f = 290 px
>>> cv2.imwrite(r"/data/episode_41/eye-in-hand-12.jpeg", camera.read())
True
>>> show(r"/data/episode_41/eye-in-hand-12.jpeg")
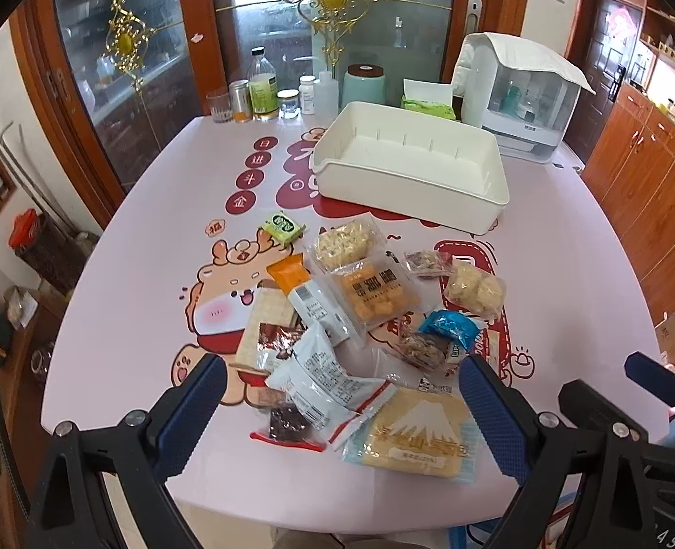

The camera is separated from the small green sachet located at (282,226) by 16.8 in.
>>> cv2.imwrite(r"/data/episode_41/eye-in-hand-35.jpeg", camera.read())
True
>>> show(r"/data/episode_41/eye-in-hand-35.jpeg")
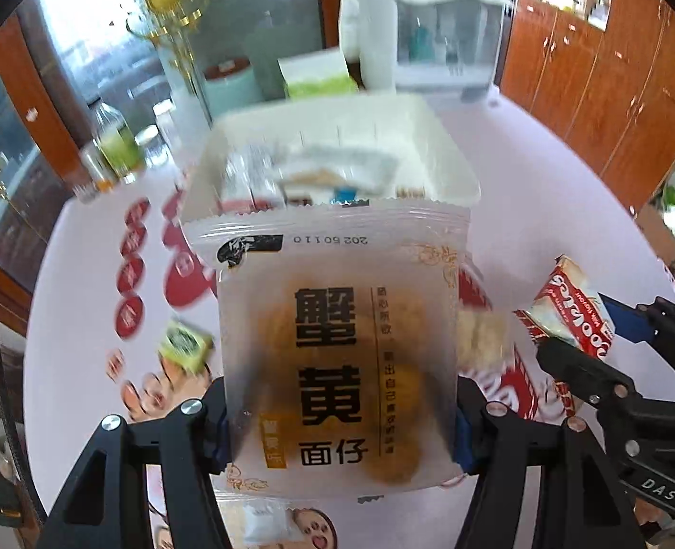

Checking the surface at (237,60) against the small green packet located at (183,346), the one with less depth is the small green packet located at (183,346).
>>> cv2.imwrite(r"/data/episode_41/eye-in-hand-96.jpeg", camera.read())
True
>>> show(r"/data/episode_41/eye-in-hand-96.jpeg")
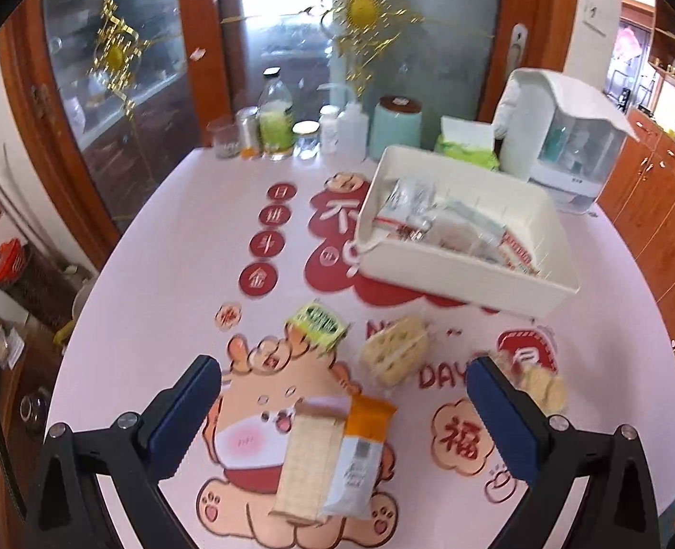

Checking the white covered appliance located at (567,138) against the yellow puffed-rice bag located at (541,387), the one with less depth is the yellow puffed-rice bag.
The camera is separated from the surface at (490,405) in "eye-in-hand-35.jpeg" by 3.2 in.
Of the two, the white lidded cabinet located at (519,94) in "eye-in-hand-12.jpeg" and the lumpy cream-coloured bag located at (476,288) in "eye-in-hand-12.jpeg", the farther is the white lidded cabinet.
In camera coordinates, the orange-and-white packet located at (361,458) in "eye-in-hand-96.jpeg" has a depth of 9.2 in.
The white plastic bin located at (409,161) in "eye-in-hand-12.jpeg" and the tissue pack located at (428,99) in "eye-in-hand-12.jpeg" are 8.4 in apart.
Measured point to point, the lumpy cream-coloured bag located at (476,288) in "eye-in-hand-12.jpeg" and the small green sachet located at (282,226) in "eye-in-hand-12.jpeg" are 11.3 in apart.
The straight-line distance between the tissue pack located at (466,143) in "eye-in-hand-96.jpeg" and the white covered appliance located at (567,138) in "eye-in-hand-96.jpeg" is 9.0 in.
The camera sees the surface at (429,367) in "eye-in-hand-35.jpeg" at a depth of 3.3 in.
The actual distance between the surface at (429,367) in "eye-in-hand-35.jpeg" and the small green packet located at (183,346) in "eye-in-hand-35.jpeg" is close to 10.6 in.
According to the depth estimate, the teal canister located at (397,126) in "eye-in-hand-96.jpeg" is 20.2 in from the camera.
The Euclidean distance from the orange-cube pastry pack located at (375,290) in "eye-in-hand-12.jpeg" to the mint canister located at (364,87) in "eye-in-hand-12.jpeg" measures 20.1 in.
